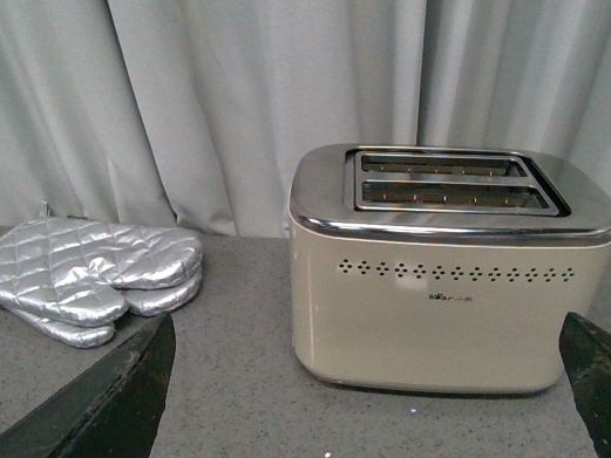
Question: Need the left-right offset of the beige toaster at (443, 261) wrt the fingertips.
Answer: 3.1 inches right

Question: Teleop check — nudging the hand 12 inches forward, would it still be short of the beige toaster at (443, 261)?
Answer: no

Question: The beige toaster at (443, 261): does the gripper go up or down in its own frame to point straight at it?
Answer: down

